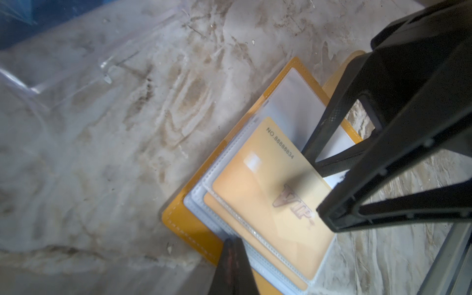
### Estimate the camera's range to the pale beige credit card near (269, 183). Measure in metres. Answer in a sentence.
The camera is separated from the pale beige credit card near (269, 183) by 0.099 m.

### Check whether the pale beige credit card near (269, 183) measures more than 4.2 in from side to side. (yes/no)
No

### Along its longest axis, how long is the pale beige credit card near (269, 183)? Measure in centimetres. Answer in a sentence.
The estimate for the length of the pale beige credit card near (269, 183) is 8.4 cm.

